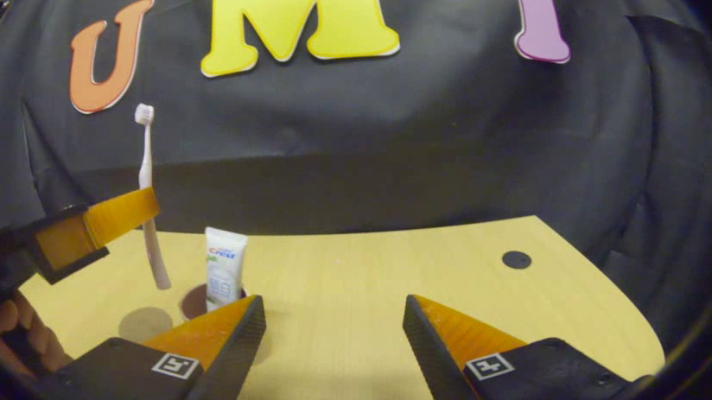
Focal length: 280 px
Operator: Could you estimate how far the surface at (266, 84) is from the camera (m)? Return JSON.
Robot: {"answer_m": 0.387}
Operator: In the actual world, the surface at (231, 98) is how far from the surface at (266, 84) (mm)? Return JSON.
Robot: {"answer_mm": 64}
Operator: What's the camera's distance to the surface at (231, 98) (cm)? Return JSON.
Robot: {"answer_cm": 38.7}
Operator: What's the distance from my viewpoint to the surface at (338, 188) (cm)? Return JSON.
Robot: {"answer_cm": 46.4}
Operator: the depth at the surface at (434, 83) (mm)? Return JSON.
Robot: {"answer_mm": 402}
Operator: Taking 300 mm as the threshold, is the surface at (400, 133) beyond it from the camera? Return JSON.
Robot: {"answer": true}
